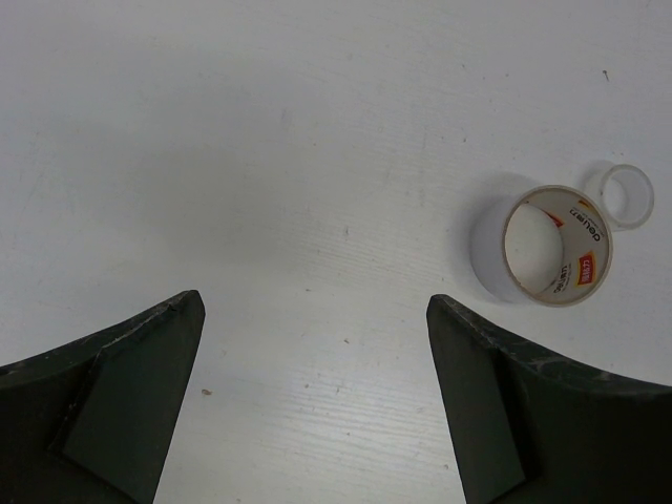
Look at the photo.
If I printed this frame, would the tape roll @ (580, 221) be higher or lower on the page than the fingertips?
higher
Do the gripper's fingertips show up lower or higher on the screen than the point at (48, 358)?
higher
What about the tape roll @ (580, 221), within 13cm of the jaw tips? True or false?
false
